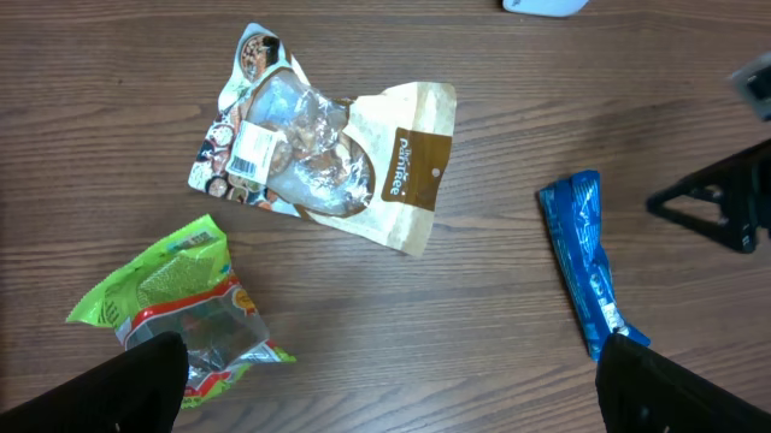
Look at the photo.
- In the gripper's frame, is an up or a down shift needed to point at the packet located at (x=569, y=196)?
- For pointing at the packet located at (x=569, y=196), the required vertical shift in the gripper's frame is down.
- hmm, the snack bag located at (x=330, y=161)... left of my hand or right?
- Looks like left.
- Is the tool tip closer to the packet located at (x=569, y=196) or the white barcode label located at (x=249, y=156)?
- I'd say the white barcode label.
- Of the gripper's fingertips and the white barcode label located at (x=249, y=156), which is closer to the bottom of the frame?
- The gripper's fingertips are nearer the bottom of the frame than the white barcode label located at (x=249, y=156).
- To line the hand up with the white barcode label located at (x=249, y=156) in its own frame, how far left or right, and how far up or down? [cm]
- The alignment correction needed for the white barcode label located at (x=249, y=156) in the tool frame is 12.0 centimeters to the left and 3.0 centimeters down.
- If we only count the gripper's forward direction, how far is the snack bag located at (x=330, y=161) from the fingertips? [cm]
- The snack bag located at (x=330, y=161) is 27.0 centimeters ahead.
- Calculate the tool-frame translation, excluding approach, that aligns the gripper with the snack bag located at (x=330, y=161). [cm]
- In the gripper frame, pointing the fingers straight at the snack bag located at (x=330, y=161) calls for a shift of 5.1 centimeters to the left and 3.8 centimeters down.
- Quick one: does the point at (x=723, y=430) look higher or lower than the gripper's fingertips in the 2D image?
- The point at (x=723, y=430) is lower in the 2D image.
